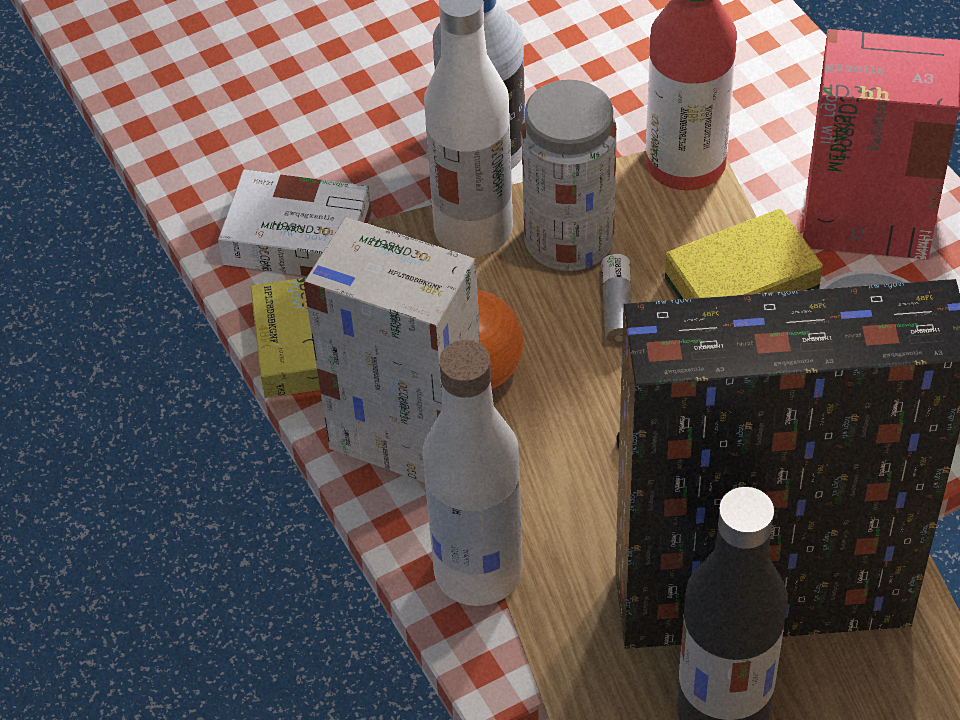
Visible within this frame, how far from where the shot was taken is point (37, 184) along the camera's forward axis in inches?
115.14

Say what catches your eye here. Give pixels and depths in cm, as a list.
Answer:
- bottle [733, 618]: 125.4 cm
- box [792, 432]: 123.4 cm

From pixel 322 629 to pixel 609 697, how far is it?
113.0 centimetres

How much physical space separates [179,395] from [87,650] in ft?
1.21

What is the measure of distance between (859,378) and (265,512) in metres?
1.48

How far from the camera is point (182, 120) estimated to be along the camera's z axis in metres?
1.72

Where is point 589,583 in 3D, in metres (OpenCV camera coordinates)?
(0.073, 0.149, 1.450)

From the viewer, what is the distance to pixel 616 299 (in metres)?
1.57

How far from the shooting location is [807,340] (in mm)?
1202

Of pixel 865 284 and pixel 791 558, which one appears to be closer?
pixel 791 558

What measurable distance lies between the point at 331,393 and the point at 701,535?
29.1 cm

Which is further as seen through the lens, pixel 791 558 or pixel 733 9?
pixel 733 9

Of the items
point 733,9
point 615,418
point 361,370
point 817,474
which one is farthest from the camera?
point 733,9

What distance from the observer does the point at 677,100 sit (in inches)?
62.31

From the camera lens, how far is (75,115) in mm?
3000

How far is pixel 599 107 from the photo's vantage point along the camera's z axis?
4.978ft

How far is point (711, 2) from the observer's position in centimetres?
153.4

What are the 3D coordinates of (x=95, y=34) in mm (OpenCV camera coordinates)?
(-316, -268, 1784)
